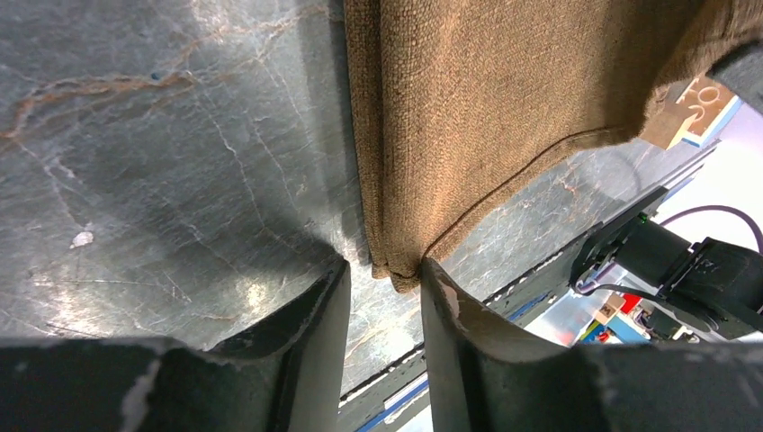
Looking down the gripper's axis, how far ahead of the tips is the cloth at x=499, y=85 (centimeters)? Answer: 4.4 centimetres.
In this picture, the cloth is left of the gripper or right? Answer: Right.
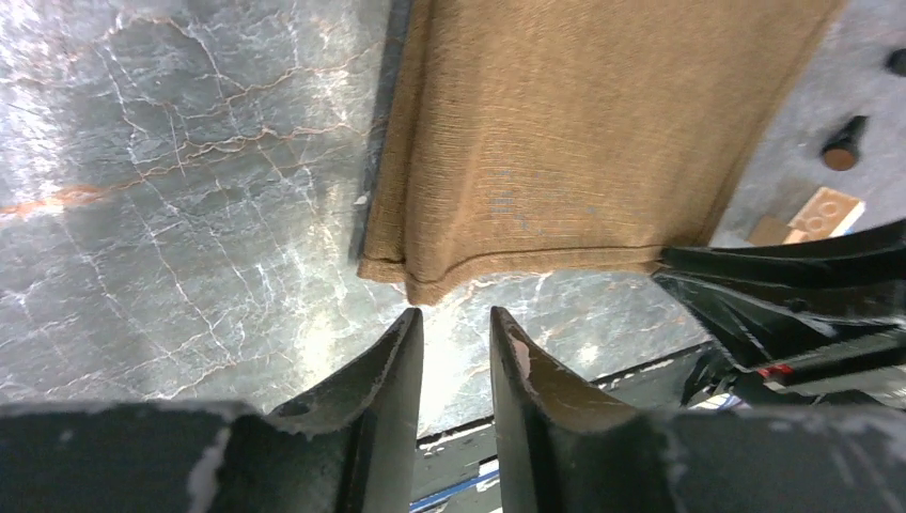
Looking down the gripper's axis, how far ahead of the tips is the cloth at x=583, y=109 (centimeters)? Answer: 10.0 centimetres.
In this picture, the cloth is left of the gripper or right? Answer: Right.
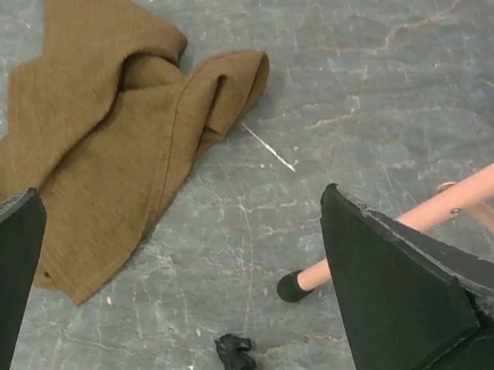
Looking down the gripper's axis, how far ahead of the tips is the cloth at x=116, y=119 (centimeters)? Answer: 22.4 centimetres.
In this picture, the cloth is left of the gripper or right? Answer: Left.
